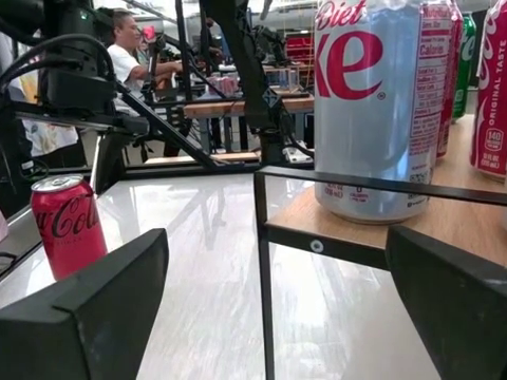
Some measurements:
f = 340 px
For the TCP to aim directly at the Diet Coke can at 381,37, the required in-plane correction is 4.8 centimeters right and 6.7 centimeters up.
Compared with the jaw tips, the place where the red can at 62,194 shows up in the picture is higher.
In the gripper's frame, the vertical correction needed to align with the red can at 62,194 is 7.9 centimeters down.
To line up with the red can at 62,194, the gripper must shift left.
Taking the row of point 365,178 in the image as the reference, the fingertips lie below it.
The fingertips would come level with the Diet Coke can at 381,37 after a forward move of 6.8 centimeters.
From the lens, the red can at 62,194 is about 37.5 centimeters away.
